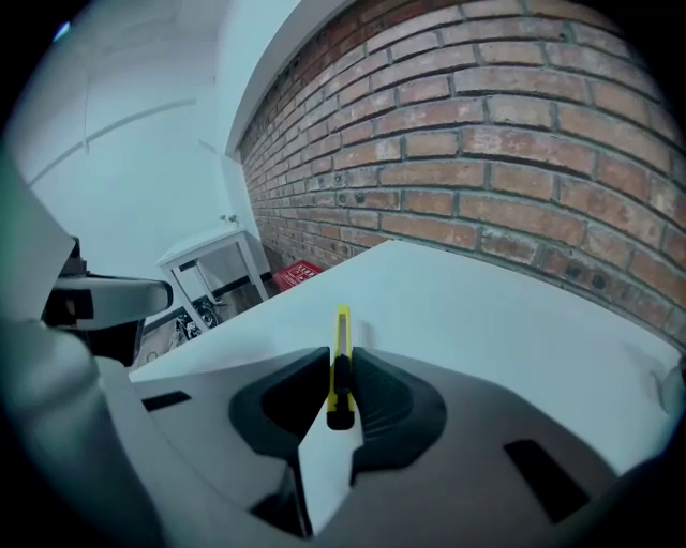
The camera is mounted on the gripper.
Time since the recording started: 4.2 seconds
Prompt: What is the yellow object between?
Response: The two black gripper fingers

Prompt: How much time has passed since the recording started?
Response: 4.2 seconds

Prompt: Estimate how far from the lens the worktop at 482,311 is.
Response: Approx. 170 millimeters

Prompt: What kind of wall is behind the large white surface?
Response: A brick wall

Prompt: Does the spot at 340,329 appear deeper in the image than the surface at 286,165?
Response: No

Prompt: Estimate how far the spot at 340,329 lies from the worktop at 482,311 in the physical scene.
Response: Approx. 186 millimeters

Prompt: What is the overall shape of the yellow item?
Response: Long and narrow

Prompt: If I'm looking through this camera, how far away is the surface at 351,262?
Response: Approx. 318 millimeters

